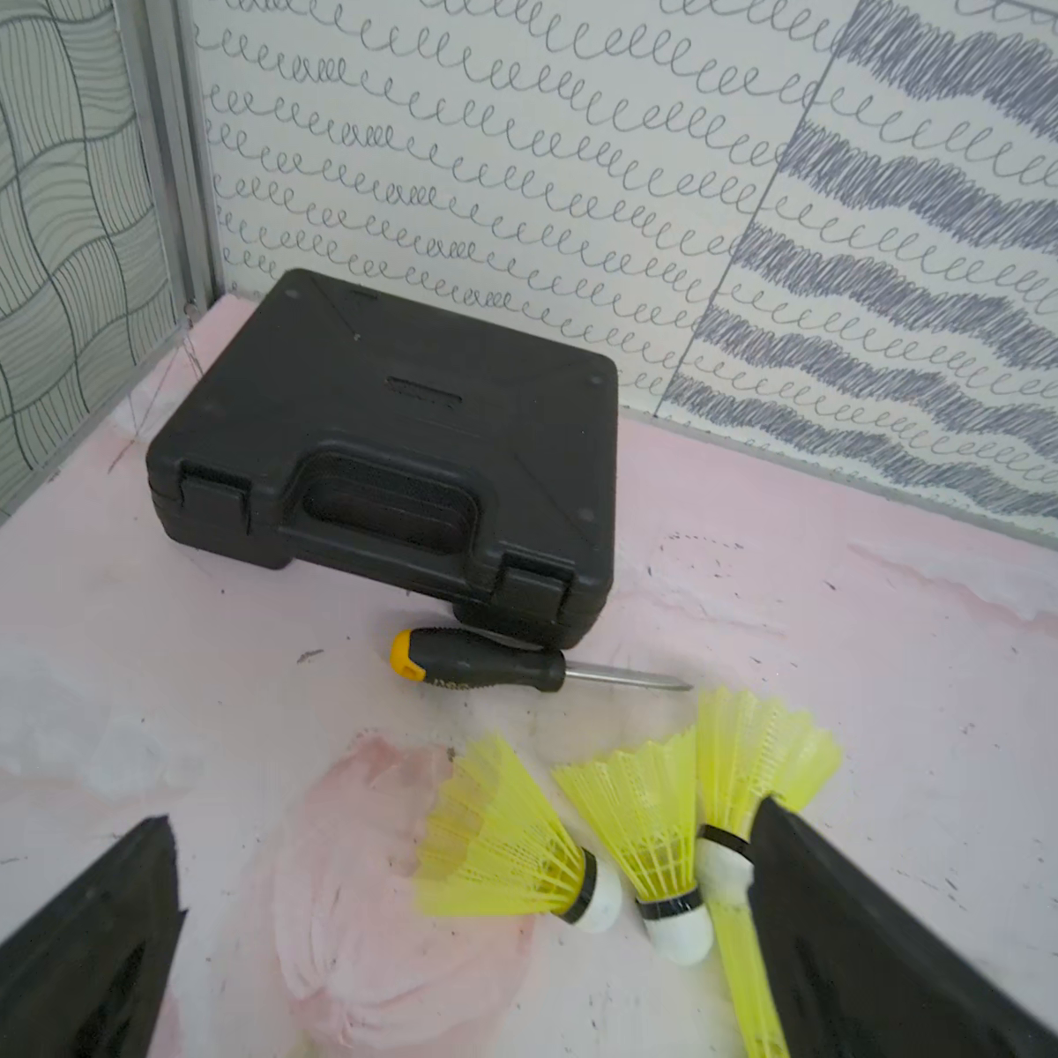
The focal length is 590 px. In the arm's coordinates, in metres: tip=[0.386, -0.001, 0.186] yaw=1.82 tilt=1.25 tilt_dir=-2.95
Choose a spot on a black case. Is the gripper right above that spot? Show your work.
Black case: pixel (423, 393)
Going straight down, the gripper lands at: (383, 1009)
Error right in the image ≈ -0.007 m (as if seen from straight overhead; perspective puts the point's pixel right of the landing spot)
Error up in the image ≈ 0.246 m
Image right, in the arm's axes = (cos(yaw), sin(yaw)) = (cos(1.82), sin(1.82)) = (-0.247, 0.969)
Image up, in the arm's axes = (-sin(yaw), cos(yaw)) = (-0.969, -0.247)
Move = error right × image right + error up × image up = -0.007 × (-0.247, 0.969) + 0.246 × (-0.969, -0.247) = (-0.237, -0.068) m
New position = tip + move = (0.386, -0.001) + (-0.237, -0.068) = (0.149, -0.069) m
Length of the move = √((-0.237)² + (-0.068)²) = 0.247 m
Lined up (within 0.02 m)? 0.247 ≥ 0.02, so no
